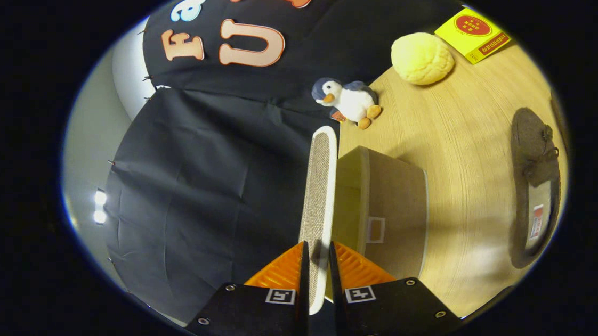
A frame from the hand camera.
The estimated depth of the plush penguin located at (349, 100) from the camera is 48 cm.
Between the spot at pixel (352, 49) and the spot at pixel (276, 264), the one lying at greater depth is the spot at pixel (352, 49).
From the viewpoint of this photo, the yellow round plush located at (422, 57) is 22 cm away.
The beige fabric storage box located at (392, 206) sits 22 cm from the camera.
Measured from the camera, the wooden table located at (466, 148) is 20 cm away.
The spot at pixel (216, 131) is at a depth of 93 cm.
Seen from the camera, the spot at pixel (238, 279) lies at a depth of 66 cm.
